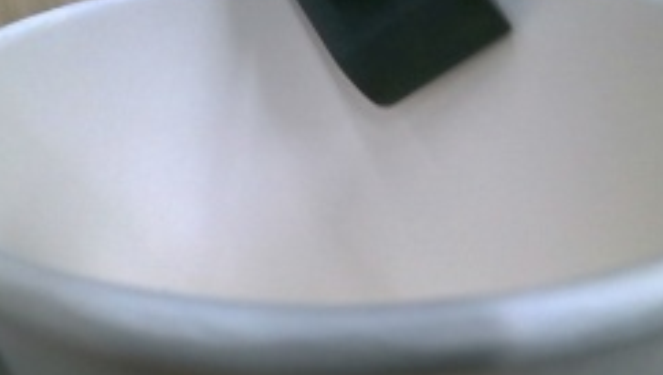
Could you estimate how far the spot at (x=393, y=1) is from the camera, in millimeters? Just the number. 83
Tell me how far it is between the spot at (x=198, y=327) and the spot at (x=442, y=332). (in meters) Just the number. 0.015
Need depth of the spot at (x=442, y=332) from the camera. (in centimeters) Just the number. 3.7
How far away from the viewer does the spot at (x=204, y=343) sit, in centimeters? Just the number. 3.7
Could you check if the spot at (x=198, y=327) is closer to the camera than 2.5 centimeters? nope
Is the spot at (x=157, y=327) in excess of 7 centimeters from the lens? nope
